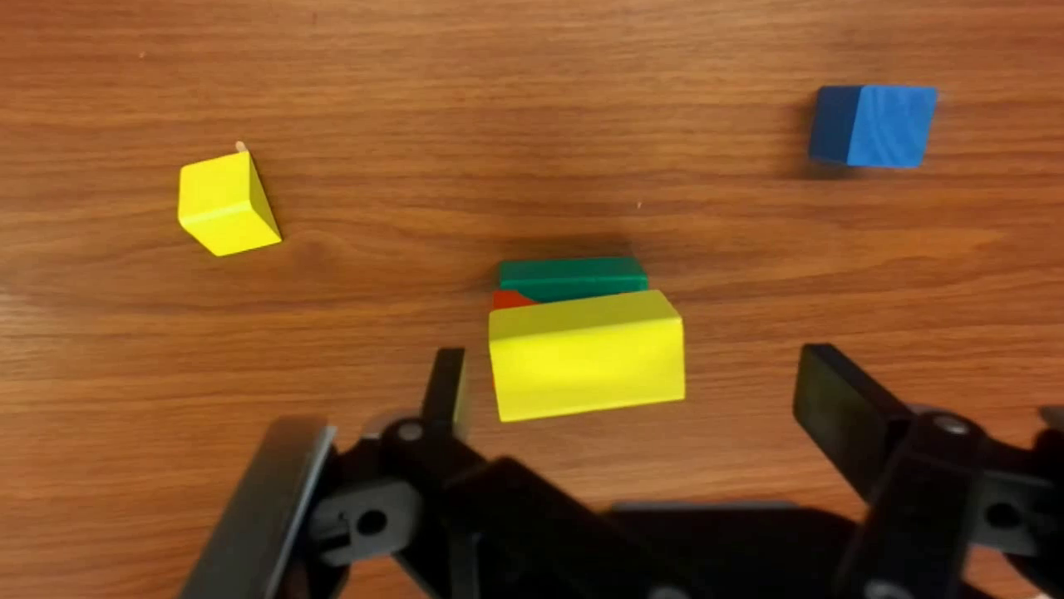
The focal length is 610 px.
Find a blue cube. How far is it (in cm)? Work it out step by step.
Location: (882, 127)
Opposite edges: (871, 167), (873, 85)
Apparent size = √((873 - 871)² + (167 - 85)²) = 82 px
Real size ≈ 3.0 cm
Distance = focal length × real size / apparent size = 610 × 3.0 / 82 = 22.3 cm
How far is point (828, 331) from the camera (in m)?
0.288
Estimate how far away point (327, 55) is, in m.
0.241
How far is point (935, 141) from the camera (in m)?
0.261
